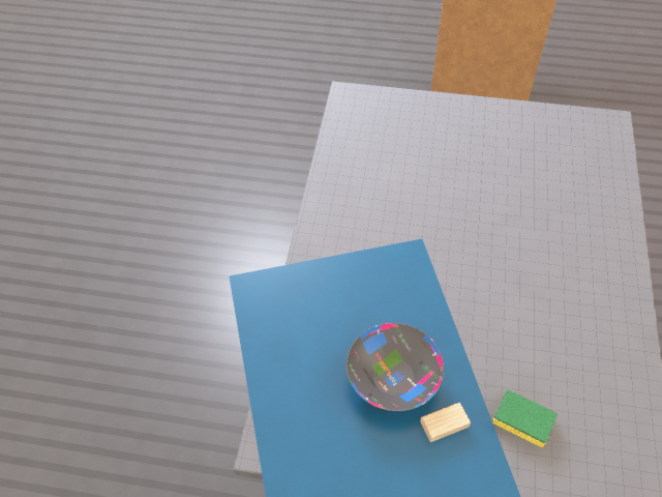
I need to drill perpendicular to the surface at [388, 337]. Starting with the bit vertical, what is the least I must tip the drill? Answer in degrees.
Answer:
Approx. 42°
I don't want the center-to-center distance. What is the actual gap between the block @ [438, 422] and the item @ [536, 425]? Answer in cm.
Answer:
Approx. 3.9 centimetres
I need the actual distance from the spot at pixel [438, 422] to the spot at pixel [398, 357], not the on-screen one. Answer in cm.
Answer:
Approx. 13.7 centimetres
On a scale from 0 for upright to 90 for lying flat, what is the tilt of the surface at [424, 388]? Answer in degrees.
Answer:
Approx. 49°
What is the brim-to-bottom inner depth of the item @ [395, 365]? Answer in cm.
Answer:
Approx. 4.1 centimetres
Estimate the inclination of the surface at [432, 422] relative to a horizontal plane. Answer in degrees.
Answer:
Approx. 1°
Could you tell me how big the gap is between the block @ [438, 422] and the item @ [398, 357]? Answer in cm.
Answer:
Approx. 2.2 centimetres
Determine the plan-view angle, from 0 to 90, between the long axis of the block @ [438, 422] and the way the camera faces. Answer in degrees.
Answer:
Approx. 70°
